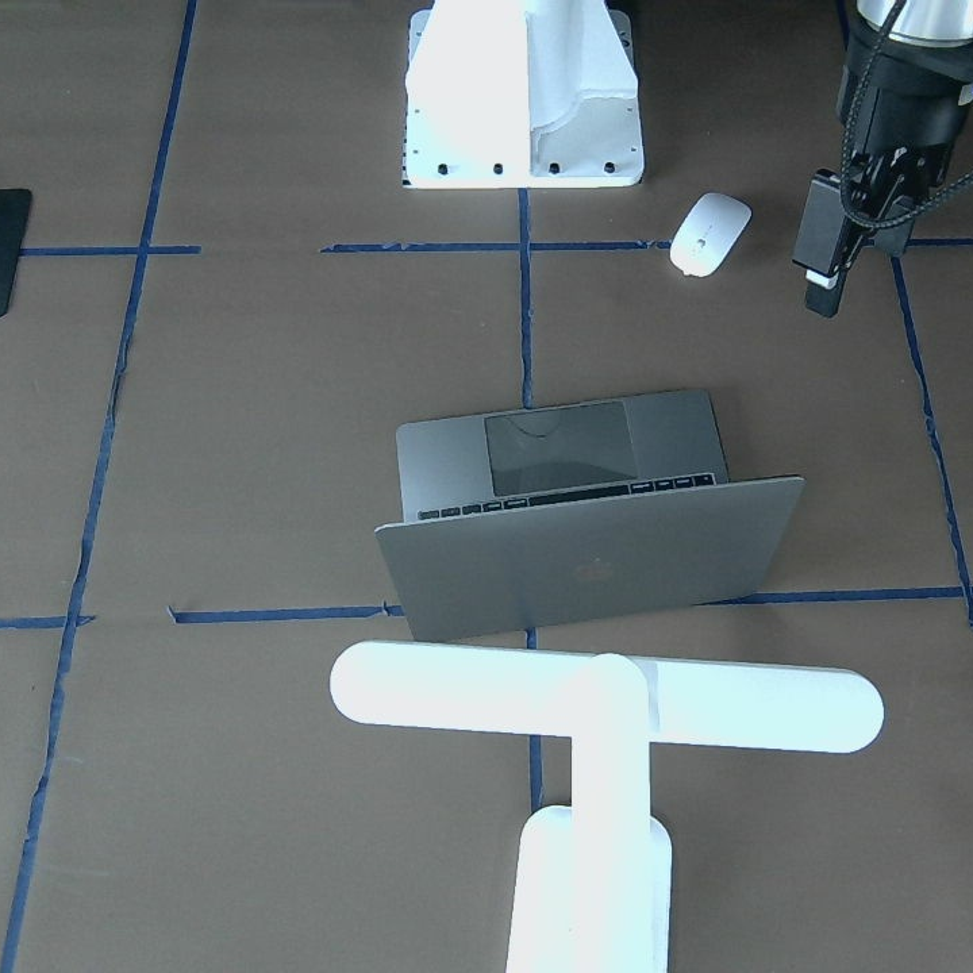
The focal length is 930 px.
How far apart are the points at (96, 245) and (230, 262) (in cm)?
14.1
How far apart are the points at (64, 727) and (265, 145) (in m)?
0.643
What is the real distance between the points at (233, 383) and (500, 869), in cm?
52.5
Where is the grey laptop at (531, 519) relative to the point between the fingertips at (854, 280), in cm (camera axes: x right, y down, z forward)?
-22.0, 16.2, 2.1
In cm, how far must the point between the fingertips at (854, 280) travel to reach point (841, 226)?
10.7
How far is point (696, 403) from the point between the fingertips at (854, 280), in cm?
30.3
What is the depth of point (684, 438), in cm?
89.9
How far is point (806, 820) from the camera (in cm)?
77.3
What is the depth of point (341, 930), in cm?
72.5
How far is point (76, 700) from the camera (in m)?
0.782
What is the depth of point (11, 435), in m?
0.882
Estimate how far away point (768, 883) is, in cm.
75.0
